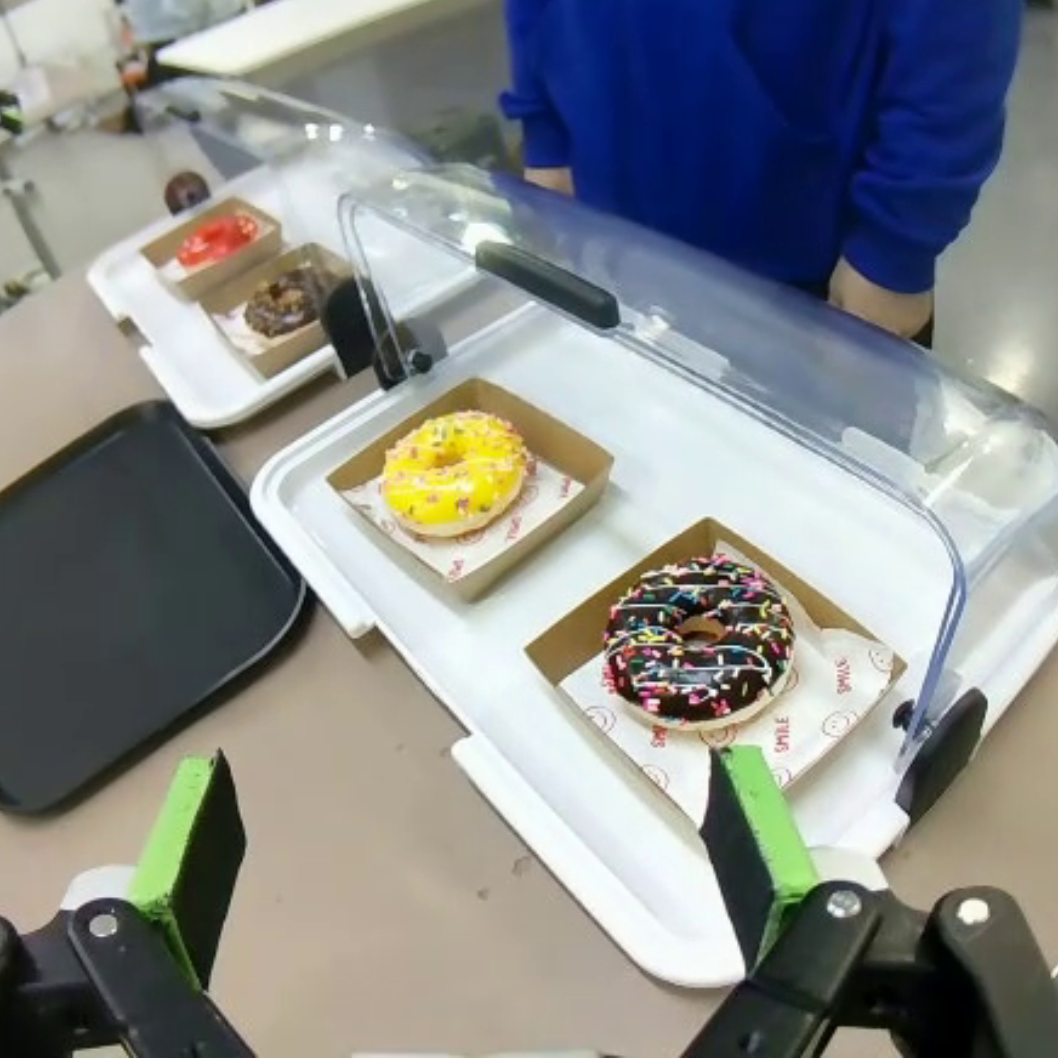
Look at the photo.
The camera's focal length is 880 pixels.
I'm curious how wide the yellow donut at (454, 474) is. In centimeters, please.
It's about 8.9 cm across.
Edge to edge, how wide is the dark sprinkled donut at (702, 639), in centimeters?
Roughly 9.2 cm.
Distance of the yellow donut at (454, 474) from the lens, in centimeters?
The yellow donut at (454, 474) sits about 53.2 cm away.
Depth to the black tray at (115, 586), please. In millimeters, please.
I'd estimate 588 mm.
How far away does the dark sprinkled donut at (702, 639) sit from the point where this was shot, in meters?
That's 0.421 m.
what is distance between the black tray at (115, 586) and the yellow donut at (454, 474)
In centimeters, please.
They're about 27.3 cm apart.
